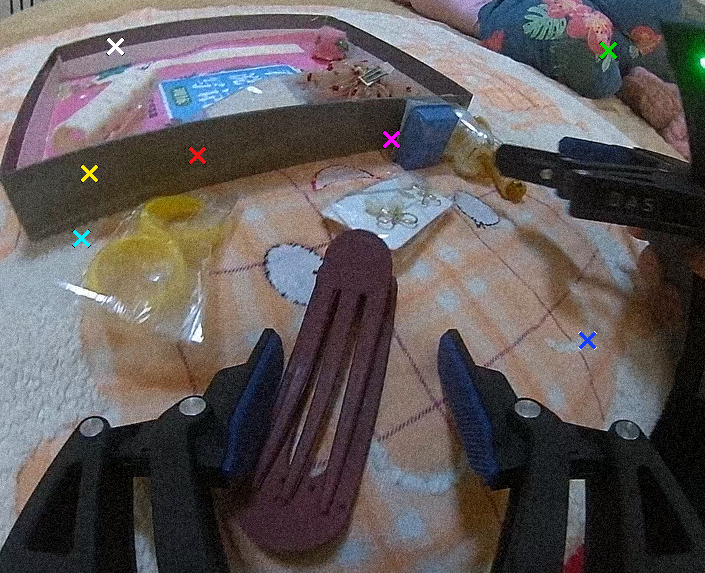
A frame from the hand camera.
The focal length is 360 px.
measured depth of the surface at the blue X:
142 mm.
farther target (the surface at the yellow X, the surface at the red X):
The surface at the red X.
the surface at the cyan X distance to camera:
126 mm.
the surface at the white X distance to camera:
220 mm.
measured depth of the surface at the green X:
437 mm.
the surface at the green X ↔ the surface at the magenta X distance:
622 mm.
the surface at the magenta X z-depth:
217 mm.
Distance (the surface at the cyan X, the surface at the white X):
240 mm.
